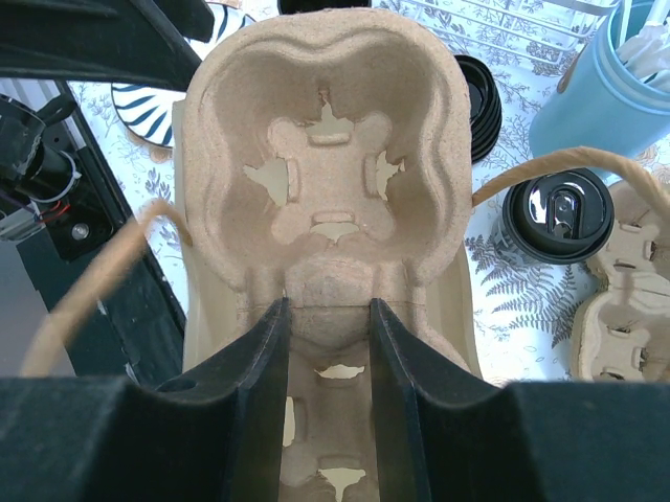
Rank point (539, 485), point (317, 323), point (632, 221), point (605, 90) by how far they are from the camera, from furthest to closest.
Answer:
point (632, 221) → point (605, 90) → point (317, 323) → point (539, 485)

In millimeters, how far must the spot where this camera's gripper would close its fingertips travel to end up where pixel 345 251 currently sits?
24

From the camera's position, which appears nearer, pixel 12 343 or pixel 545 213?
pixel 545 213

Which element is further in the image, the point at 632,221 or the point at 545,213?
the point at 632,221

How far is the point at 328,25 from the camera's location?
0.147 meters

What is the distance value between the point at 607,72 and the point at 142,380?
514 millimetres

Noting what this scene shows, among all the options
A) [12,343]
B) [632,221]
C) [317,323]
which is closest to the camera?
[317,323]

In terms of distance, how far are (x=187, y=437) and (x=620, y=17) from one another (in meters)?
0.421

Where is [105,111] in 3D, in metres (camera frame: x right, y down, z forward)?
(-0.289, -0.181, 0.511)

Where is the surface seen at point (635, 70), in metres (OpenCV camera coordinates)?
(0.223, -0.137, 0.301)

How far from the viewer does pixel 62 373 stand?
0.441 m

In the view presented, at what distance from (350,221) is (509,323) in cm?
30.1

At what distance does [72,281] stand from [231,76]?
416 mm

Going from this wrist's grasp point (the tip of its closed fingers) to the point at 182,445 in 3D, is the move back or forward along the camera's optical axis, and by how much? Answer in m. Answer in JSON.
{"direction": "back", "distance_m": 0.104}

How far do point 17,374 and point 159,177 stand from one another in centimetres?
26.4

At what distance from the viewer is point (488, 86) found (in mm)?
373

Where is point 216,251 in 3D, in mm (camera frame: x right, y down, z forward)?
(-44, -2, 152)

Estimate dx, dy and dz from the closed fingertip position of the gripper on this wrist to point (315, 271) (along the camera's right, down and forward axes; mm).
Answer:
(-6, -13, 0)

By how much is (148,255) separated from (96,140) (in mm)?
168

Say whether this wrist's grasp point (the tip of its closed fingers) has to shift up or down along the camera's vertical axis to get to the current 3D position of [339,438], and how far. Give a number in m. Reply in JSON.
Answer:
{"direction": "down", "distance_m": 0.061}

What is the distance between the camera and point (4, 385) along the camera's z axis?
0.034 m

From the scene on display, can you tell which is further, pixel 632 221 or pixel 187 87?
pixel 632 221

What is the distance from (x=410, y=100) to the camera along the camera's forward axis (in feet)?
0.525

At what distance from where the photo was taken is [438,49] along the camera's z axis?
0.143 meters

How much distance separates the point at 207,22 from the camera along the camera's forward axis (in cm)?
19.0

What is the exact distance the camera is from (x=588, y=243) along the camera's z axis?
1.064ft

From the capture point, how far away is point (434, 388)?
71mm
